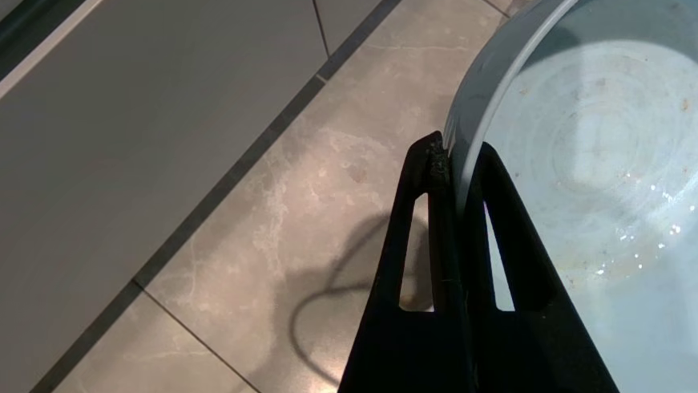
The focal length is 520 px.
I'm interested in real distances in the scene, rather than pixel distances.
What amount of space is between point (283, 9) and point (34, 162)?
0.23 m

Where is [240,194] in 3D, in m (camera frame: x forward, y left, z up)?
(0.713, 0.144, 0.004)

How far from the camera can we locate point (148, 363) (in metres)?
0.67

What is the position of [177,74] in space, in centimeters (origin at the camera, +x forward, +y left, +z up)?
(40.6, 13.0, 9.3)

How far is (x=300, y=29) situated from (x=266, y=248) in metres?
0.30

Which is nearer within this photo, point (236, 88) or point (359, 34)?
point (236, 88)

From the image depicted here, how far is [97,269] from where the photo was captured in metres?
0.51

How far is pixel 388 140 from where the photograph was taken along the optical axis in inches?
27.66

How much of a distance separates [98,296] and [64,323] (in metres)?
0.04

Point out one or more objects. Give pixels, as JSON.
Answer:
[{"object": "dish", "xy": [693, 146]}]

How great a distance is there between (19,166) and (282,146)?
395 mm

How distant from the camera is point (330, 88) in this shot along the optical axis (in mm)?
726

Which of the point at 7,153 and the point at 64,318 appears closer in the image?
the point at 7,153

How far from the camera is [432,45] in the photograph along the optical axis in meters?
0.72

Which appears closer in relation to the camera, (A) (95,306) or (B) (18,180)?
(B) (18,180)

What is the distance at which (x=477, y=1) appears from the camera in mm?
736

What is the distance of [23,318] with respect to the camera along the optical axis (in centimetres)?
46.2

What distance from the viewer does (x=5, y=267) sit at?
39.9 centimetres
